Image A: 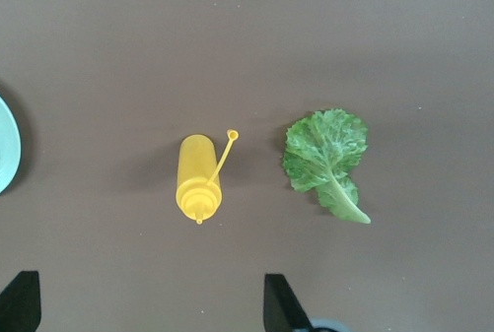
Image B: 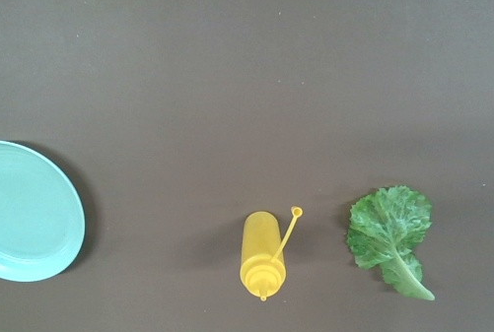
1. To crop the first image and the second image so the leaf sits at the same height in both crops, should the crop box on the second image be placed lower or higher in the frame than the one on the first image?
lower
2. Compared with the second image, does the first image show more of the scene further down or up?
down
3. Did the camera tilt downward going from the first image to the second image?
no
